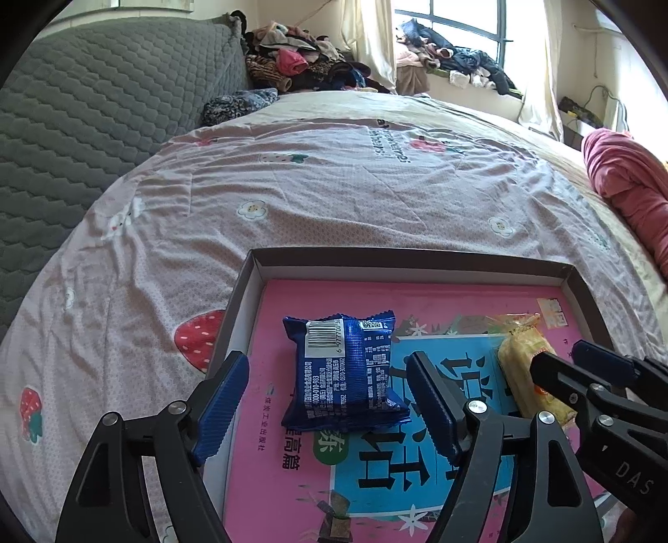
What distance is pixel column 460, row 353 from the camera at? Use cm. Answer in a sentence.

Pixel column 460, row 353 appears at a camera distance of 15.7 cm.

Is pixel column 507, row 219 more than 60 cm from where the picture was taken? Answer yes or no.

no

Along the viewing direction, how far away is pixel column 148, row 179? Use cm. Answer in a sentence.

Pixel column 148, row 179 appears at a camera distance of 35.1 cm.

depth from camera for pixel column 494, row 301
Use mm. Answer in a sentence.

The z-distance from the camera to pixel column 494, row 301 is 182 mm.

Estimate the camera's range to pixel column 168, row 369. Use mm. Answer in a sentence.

In camera coordinates, pixel column 168, row 369 has a depth of 154 mm.

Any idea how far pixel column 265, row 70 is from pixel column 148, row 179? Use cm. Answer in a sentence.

Between pixel column 265, row 70 and pixel column 148, row 179, the distance is 115.4 cm.

